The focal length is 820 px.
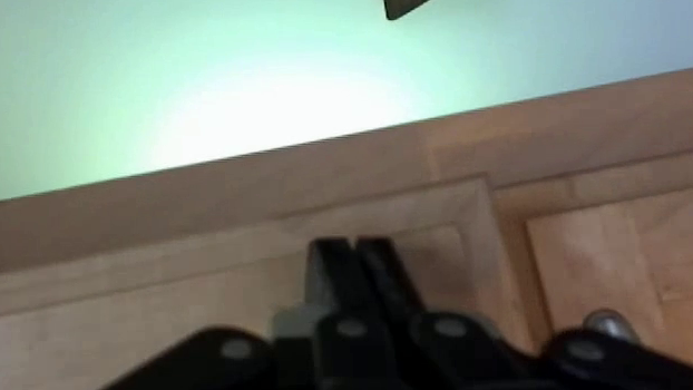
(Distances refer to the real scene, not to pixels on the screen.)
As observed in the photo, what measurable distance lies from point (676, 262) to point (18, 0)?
48.0 cm

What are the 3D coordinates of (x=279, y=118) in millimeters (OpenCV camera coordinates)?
(-47, -53, 569)

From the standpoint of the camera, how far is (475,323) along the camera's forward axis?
0.13 metres

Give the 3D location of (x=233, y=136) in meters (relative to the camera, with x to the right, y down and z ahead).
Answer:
(-0.078, -0.040, 0.560)

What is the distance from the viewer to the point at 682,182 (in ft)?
0.74

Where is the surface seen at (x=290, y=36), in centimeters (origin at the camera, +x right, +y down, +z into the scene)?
(-4.1, -11.2, 58.3)

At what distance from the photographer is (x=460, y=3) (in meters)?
0.61

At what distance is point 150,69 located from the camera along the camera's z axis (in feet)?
1.83

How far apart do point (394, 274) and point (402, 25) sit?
1.542 feet

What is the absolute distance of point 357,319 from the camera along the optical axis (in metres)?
0.13

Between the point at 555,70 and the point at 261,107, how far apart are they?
212 millimetres

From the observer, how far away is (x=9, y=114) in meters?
0.53

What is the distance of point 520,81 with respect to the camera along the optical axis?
610 mm

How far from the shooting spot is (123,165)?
0.54 meters

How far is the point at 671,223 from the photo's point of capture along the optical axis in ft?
0.72
